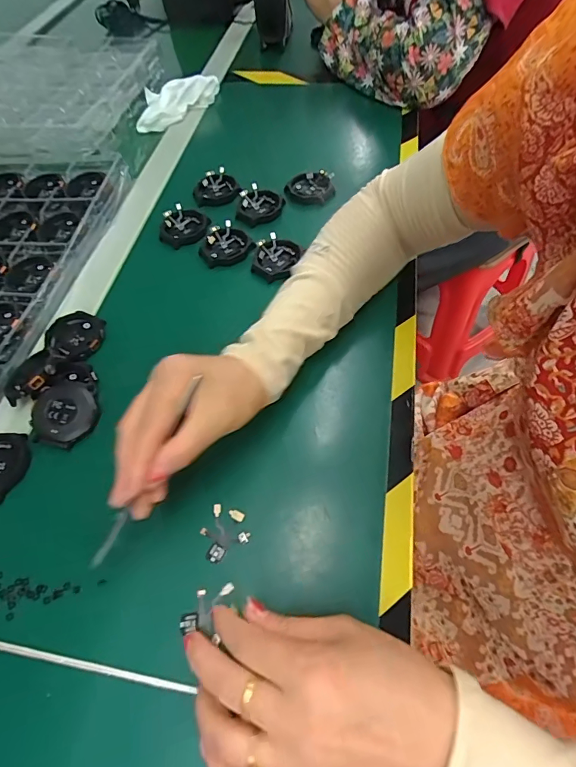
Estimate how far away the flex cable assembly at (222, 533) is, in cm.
28.1
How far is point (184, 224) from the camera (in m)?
0.440
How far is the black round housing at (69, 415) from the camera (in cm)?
32.7
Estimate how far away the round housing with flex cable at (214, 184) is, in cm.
48.3
